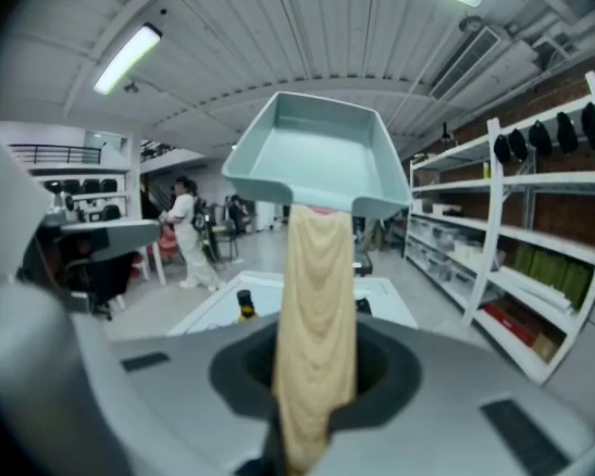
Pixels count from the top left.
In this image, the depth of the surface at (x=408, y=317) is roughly 0.48 m.
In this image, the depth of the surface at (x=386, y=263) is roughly 2.79 m.
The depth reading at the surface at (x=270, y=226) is 6.68 m.
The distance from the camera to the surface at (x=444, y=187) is 1.60 m.
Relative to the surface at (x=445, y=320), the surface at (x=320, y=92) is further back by 0.54 m.
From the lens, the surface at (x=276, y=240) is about 4.97 m away.
